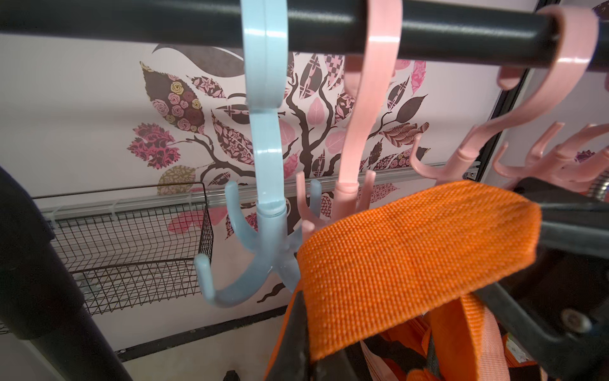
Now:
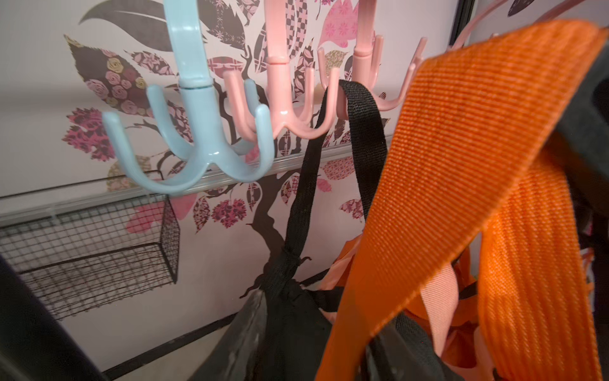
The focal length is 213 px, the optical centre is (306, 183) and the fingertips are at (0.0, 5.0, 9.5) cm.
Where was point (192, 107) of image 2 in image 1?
[264, 227]
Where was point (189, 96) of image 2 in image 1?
[266, 221]
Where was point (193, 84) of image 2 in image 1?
[270, 212]
